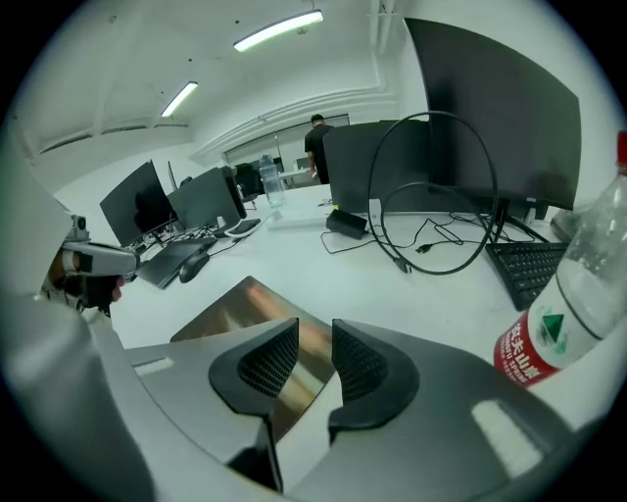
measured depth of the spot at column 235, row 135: 283.2 centimetres.
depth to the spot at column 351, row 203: 40.5 centimetres.
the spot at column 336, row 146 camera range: 32.2 centimetres.
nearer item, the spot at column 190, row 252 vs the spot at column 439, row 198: The spot at column 439, row 198.
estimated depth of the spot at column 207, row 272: 33.7 centimetres.
